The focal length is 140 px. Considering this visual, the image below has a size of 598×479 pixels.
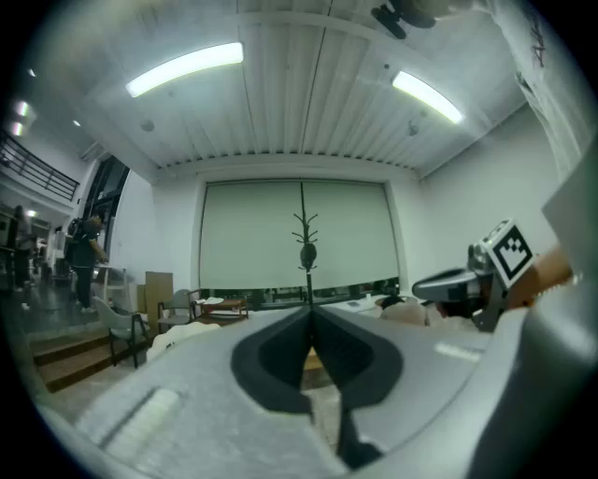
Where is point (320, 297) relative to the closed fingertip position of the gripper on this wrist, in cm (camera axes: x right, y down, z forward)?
(25.9, 96.9, 212.0)

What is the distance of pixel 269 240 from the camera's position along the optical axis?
2.103 meters

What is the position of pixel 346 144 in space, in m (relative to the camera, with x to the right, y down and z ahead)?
(0.654, -1.464, 1.965)

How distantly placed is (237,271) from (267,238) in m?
0.678

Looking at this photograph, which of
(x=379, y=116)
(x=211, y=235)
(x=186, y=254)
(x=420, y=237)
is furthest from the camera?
(x=420, y=237)

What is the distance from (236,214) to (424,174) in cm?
379.2

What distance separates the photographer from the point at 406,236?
7.304ft

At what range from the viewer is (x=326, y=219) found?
2.288 metres

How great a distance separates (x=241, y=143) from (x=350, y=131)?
63.96 inches

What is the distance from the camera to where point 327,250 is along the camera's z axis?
218.4cm

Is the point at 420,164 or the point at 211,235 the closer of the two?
the point at 211,235

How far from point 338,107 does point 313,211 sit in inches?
60.42

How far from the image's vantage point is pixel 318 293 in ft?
7.349

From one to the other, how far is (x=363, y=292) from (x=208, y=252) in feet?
8.687

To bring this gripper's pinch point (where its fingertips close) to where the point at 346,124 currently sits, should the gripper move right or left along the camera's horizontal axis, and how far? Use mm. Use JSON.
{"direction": "right", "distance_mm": 561}

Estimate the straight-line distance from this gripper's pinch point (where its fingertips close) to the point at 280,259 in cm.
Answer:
201.6

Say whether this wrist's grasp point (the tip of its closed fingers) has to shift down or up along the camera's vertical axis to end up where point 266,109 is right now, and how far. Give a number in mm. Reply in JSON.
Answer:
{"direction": "up", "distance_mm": 1544}

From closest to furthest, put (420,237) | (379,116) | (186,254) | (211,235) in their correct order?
(379,116) < (186,254) < (211,235) < (420,237)

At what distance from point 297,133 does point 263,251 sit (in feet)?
5.899

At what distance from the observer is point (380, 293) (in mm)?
2312

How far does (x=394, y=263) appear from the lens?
2.299 metres

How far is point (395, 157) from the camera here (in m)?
2.228

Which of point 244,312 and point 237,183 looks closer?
point 244,312

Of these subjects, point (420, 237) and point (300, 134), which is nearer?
point (300, 134)

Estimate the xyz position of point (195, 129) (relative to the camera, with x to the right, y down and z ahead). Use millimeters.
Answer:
(-1461, -1434, 1331)

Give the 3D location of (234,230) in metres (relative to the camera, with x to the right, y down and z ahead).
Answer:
(-1.102, -0.094, 2.057)

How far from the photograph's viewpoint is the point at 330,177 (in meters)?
2.404
